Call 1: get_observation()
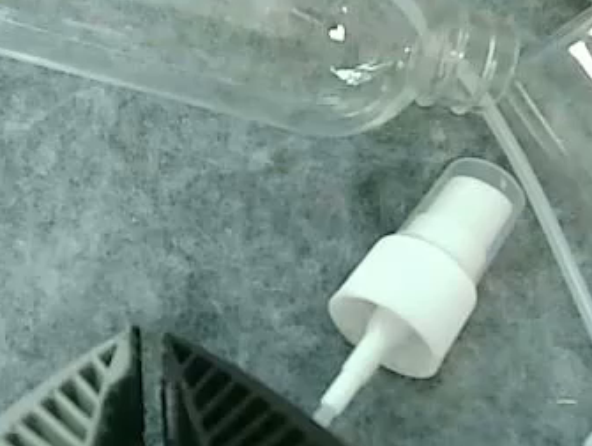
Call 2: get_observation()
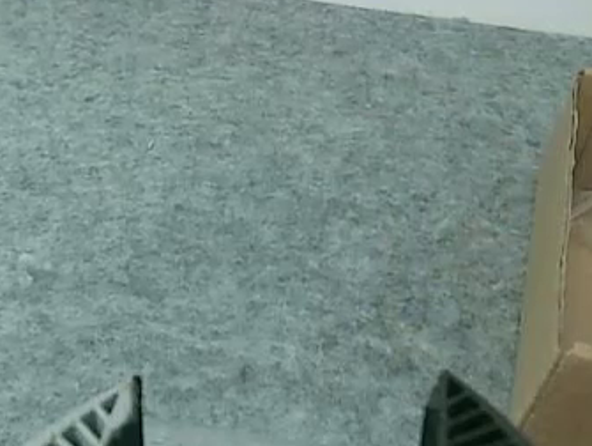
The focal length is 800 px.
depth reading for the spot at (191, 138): 36 cm
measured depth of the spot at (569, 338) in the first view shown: 18 cm
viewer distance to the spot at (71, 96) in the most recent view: 38 cm
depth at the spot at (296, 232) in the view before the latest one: 17 cm
